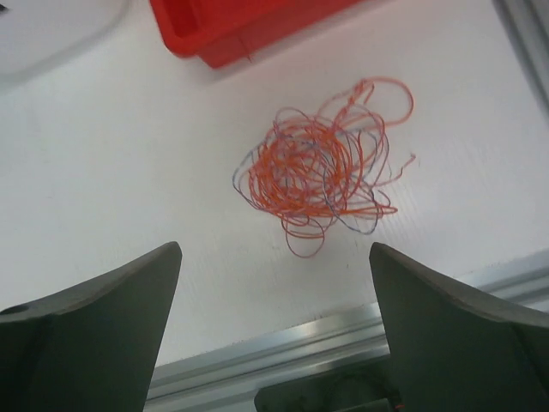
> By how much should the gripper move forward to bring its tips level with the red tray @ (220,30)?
Around 8.9 inches to go.
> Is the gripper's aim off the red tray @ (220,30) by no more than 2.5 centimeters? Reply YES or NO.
NO
